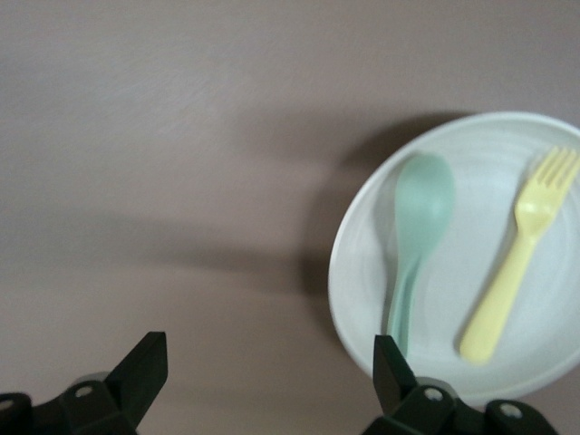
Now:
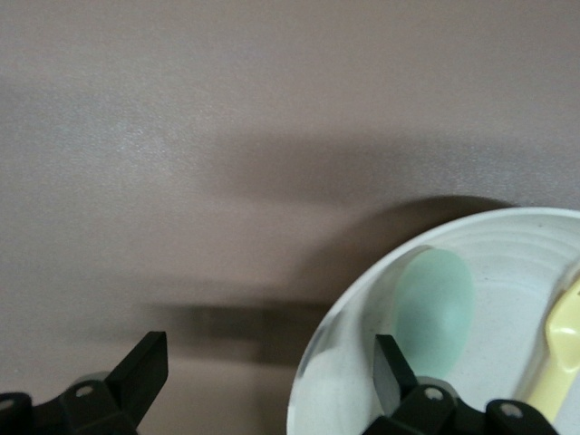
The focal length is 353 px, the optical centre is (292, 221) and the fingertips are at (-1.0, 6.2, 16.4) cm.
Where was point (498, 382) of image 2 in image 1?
[479, 259]
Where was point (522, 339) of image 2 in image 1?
[496, 222]
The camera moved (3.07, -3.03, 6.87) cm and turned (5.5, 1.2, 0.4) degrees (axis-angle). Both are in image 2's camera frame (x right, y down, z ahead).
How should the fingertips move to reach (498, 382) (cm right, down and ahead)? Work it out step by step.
Match in image 1: (479, 259)
Lens distortion: small
With the camera's turn undone = (479, 259) rotated by (-5.5, -1.2, -0.4) degrees = (473, 292)
Disparity in y = 292 - 382 = -90 px
Pixels from centre = 292 - 221 = 71 px
Depth = (focal length × move down - pixels from centre × move ahead) / disparity = (353 × (-3.03) - 71 × 6.87) / (-90) = (-1069.59 - 487.77) / (-90) = -1557.36 / (-90) = 17.3 cm
Right of the camera ≈ 10.2 cm
Down from the camera ≈ 8.0 cm
Offset = (right, down, depth) - fingertips = (10.2, 8.0, 17.3) - (-1.0, 6.2, 16.4) = (11.2, 1.8, 0.9) cm
Between the fingers? no
